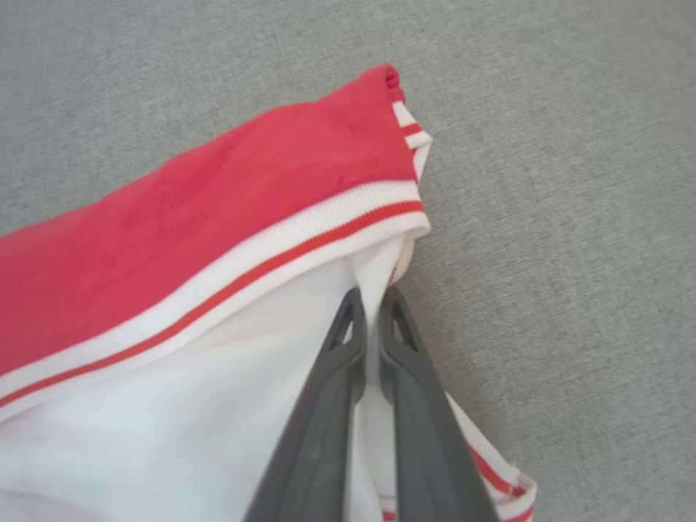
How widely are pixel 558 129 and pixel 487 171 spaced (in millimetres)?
36

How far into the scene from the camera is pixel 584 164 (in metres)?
0.14

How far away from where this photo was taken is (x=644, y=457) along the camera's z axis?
0.367ft

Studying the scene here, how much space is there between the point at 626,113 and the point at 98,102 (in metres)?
0.23

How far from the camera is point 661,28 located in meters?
0.15

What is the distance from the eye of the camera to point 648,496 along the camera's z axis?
4.31 inches

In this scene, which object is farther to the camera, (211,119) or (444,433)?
(211,119)

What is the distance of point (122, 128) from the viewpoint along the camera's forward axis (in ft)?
0.56

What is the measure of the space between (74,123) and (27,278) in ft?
0.24

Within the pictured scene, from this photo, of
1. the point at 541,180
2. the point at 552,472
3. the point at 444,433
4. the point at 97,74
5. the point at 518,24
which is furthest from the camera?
the point at 97,74

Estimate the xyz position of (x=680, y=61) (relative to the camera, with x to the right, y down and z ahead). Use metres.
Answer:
(0.148, -0.090, 0.145)

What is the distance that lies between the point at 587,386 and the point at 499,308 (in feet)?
0.14

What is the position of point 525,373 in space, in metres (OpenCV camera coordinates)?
(0.066, 0.042, 0.124)

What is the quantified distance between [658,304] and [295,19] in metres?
0.20

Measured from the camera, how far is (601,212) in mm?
132

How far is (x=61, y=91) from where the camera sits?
7.16 inches

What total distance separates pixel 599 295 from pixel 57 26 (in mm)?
287

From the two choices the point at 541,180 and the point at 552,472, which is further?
the point at 541,180

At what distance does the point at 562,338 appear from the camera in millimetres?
124

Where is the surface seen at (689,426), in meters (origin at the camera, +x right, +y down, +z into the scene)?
(0.126, 0.061, 0.111)

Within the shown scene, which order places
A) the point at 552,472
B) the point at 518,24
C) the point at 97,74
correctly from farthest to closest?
the point at 97,74
the point at 518,24
the point at 552,472

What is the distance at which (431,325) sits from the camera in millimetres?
131

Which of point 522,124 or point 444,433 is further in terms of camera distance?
point 522,124
